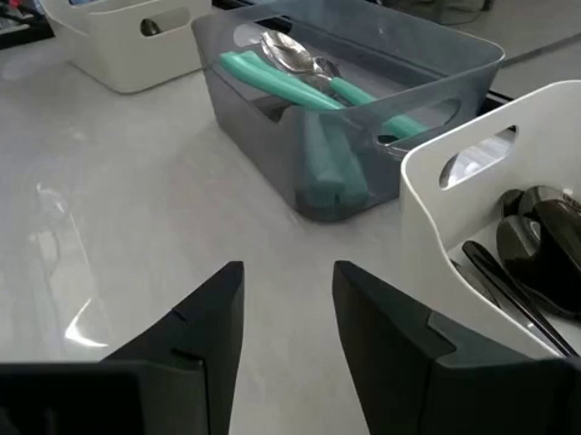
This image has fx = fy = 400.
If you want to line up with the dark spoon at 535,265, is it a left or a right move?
Right.
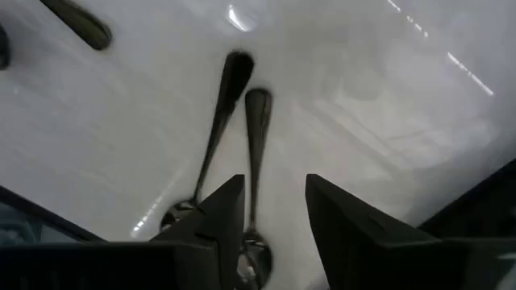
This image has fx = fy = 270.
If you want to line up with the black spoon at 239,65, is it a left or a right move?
Left.
